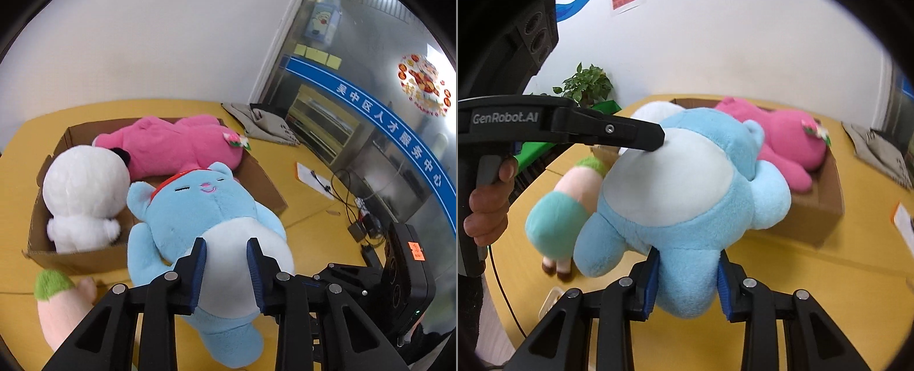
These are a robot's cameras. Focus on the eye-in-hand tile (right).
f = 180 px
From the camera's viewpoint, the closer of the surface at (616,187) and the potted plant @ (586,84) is the surface at (616,187).
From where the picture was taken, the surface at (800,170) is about 31.2 cm away.
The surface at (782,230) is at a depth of 24.9 cm.
